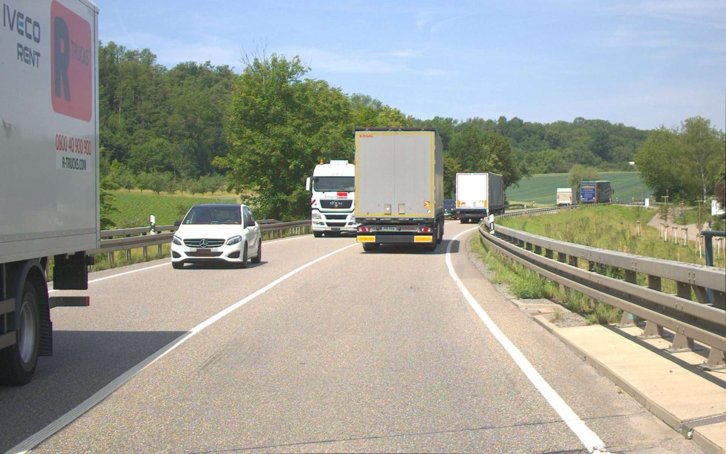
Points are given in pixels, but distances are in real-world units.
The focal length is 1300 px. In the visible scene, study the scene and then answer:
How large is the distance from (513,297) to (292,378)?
11195mm

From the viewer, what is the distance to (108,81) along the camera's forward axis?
13.4 m

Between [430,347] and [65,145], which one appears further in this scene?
[430,347]

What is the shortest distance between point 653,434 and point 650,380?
6.48ft

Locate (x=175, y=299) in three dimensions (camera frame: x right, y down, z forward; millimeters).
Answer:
(-2973, 1227, 20819)

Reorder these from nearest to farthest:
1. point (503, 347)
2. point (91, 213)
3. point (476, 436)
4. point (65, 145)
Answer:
point (476, 436)
point (65, 145)
point (91, 213)
point (503, 347)

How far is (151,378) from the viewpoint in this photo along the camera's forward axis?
1158cm

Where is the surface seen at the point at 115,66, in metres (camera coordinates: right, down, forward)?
(-2.62, -1.66, 13.83)

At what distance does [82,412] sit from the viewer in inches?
382

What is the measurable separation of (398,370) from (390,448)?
3815 mm

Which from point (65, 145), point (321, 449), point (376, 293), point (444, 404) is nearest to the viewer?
point (321, 449)

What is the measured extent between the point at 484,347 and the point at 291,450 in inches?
241

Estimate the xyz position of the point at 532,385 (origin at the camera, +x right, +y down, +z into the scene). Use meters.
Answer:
(1.49, 1.40, 11.22)

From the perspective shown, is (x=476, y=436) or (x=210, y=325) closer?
(x=476, y=436)

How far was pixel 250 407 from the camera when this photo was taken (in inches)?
396

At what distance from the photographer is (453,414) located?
979 cm

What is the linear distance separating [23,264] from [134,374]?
5.99 feet

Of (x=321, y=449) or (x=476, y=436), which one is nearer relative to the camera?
(x=321, y=449)

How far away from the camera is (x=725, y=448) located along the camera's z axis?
25.7 feet

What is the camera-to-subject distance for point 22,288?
11356mm

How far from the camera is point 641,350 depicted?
1293 centimetres

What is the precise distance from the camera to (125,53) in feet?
46.9

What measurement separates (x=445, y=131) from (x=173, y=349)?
1049 inches
